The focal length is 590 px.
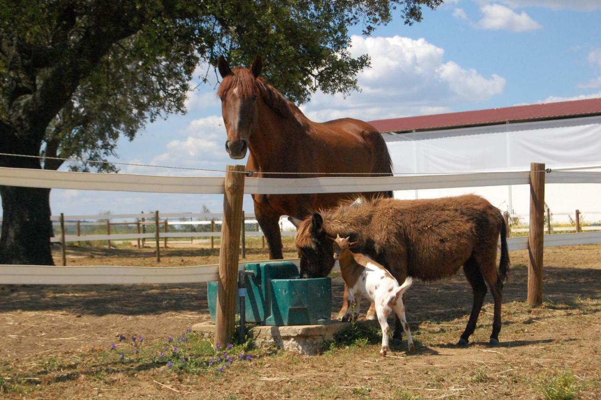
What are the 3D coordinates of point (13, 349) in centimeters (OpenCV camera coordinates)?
(-245, 128, 504)

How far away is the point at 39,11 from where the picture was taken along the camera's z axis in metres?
8.82

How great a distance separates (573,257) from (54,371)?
12137mm

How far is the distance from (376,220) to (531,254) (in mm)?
2775

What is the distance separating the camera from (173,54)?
1049cm

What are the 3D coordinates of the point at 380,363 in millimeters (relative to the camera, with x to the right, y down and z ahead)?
(634, 1294, 4664)

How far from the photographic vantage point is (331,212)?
572 centimetres

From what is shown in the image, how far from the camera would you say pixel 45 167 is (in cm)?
2012

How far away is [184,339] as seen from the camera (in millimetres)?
5293

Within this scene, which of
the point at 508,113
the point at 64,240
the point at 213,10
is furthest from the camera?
the point at 508,113

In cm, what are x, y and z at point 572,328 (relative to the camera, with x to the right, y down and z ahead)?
(279, 131, 604)

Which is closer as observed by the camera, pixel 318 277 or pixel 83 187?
pixel 83 187

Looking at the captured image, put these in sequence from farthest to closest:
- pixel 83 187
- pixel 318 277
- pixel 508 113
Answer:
1. pixel 508 113
2. pixel 318 277
3. pixel 83 187

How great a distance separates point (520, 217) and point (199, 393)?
2234 cm

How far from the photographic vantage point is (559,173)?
7734 millimetres

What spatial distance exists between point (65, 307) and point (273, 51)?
4.75 meters

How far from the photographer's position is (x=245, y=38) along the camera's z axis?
9125 mm

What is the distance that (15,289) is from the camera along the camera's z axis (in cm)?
868

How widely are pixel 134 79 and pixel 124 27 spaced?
4128 mm

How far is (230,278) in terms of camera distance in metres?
5.10

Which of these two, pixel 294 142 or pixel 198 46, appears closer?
pixel 294 142

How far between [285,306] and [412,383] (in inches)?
55.6

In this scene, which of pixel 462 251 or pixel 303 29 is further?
pixel 303 29
